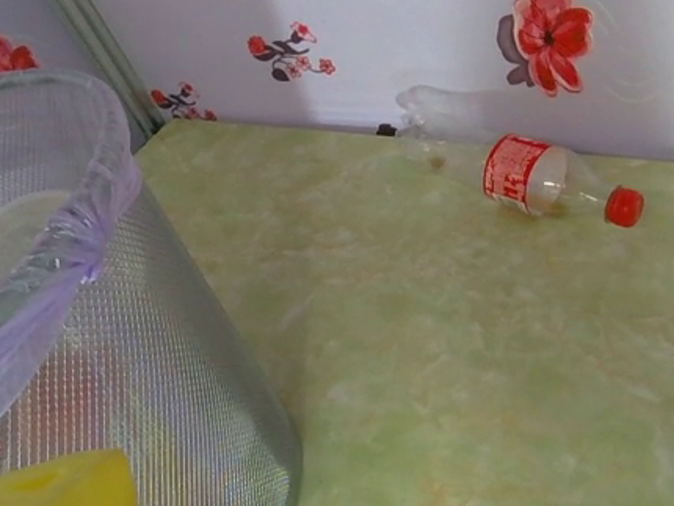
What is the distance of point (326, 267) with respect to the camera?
57.8 centimetres

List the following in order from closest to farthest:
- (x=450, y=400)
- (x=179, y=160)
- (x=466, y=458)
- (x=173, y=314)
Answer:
(x=173, y=314) < (x=466, y=458) < (x=450, y=400) < (x=179, y=160)

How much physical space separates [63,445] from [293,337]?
0.931 ft

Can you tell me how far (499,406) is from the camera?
0.423 meters

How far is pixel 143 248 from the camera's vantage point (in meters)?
0.275

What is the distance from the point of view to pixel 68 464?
0.089 meters

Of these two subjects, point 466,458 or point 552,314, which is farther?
point 552,314

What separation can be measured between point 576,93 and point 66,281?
480 mm

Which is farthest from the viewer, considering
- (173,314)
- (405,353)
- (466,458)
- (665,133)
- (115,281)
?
(665,133)

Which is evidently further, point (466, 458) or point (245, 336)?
point (245, 336)

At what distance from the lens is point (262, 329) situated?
1.804ft

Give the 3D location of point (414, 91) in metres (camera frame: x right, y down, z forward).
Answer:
(0.084, -0.174, 0.647)

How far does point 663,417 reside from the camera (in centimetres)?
37.8

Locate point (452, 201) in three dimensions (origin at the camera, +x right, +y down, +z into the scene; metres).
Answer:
(0.112, -0.050, 0.583)

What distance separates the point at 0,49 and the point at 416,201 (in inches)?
21.54

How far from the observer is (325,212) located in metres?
0.635

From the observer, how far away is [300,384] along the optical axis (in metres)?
0.495

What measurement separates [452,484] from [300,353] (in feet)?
0.570

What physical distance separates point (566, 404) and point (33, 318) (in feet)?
1.084

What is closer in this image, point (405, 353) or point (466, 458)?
point (466, 458)

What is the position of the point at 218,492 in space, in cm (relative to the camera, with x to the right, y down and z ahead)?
(-6.4, 13.1, 34.5)

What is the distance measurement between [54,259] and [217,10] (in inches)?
22.26

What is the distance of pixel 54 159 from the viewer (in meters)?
0.362
